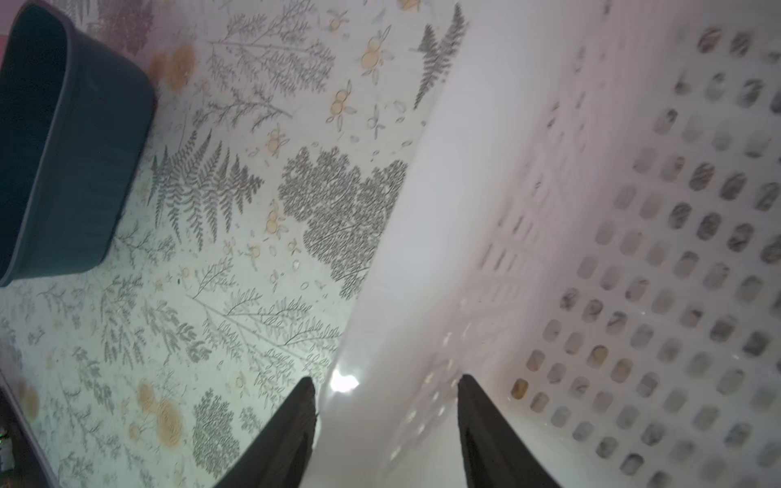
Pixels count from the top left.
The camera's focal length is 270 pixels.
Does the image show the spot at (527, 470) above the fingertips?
no
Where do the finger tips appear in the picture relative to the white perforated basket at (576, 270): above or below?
below
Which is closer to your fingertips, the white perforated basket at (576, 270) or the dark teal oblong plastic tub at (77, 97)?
the white perforated basket
